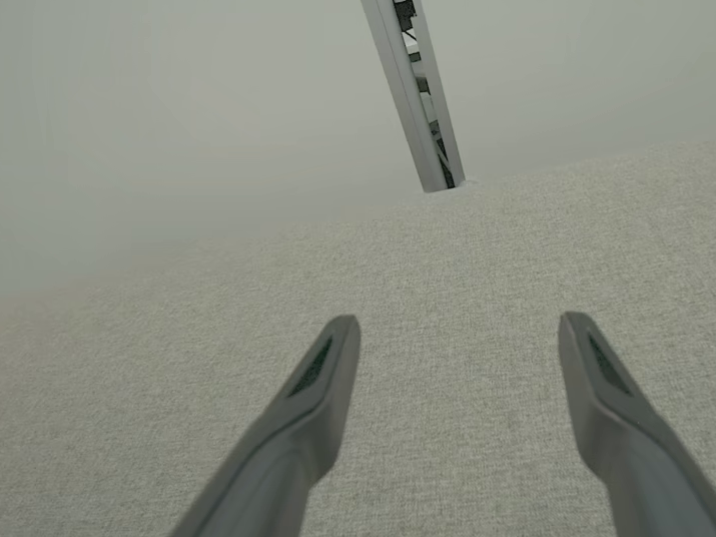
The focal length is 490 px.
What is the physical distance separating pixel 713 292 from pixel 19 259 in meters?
1.006

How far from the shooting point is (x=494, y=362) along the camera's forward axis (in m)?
0.230

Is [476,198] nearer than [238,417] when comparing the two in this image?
No

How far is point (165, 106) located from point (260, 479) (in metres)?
0.711

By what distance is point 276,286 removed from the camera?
360 millimetres

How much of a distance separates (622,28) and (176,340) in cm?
55.6

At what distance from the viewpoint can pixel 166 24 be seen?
0.631 m

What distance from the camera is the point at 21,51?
2.264 feet

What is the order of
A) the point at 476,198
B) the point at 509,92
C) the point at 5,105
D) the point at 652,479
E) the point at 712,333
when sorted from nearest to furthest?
the point at 652,479
the point at 712,333
the point at 476,198
the point at 509,92
the point at 5,105

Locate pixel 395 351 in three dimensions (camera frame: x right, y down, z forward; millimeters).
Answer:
(20, 43, 261)

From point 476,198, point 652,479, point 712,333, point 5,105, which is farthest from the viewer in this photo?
point 5,105

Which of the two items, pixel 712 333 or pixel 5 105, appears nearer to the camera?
pixel 712 333

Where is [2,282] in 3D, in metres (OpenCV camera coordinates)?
(-0.598, 0.021, 0.949)

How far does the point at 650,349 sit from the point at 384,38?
505mm

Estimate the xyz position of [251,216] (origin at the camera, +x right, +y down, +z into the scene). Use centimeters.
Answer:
(-15.5, -7.8, 77.6)

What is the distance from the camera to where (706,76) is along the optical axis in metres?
0.522

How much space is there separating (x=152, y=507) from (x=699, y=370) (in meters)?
0.245

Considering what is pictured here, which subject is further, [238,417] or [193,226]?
[193,226]

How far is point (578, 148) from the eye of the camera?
616mm

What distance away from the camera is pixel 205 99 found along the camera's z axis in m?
0.680

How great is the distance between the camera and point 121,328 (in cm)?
39.8

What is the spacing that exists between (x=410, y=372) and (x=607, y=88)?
0.504 metres

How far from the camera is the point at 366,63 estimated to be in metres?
0.610
